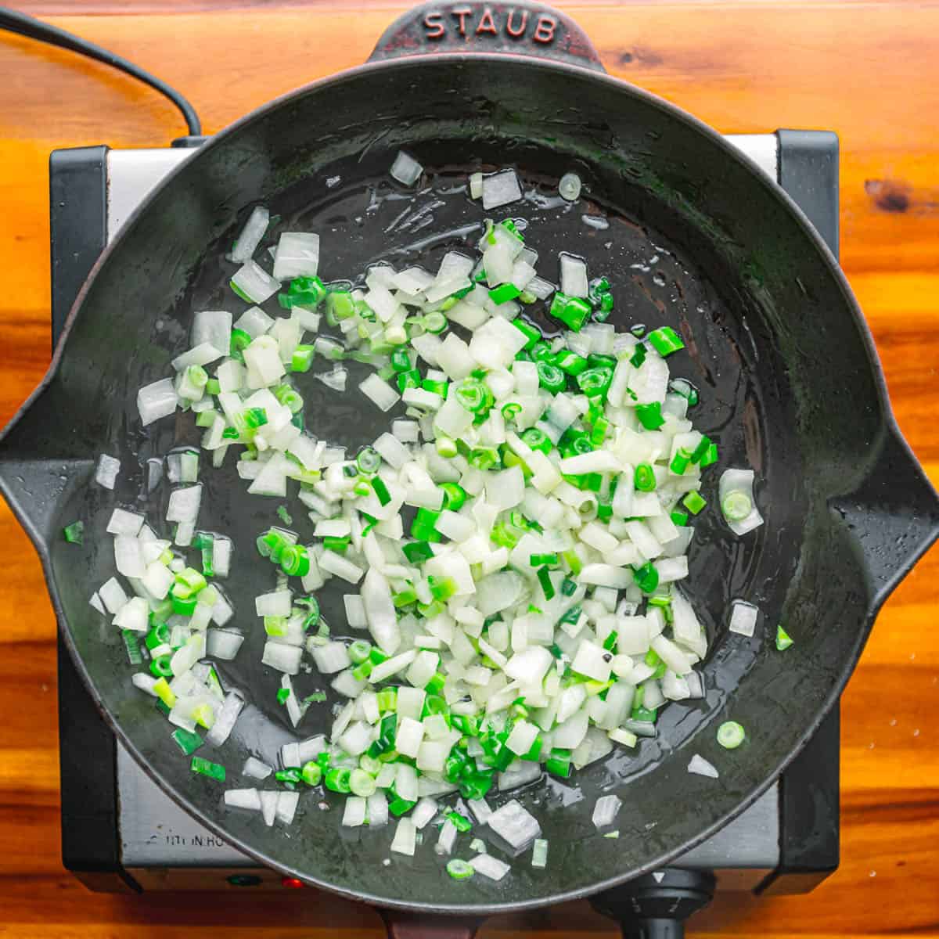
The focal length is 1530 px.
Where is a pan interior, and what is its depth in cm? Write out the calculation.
Position in the image: (656, 277)
Opposite edges: (221, 139), (800, 737)
Apparent span = √((800 - 221)² + (737 - 139)²) = 832 px
True span ≈ 28.0 cm
Depth = focal length × true span / apparent span = 1530 × 28.0 / 832 = 51.5 cm
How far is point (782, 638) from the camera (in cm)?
51.6
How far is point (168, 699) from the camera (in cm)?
50.8
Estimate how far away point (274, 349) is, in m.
0.515
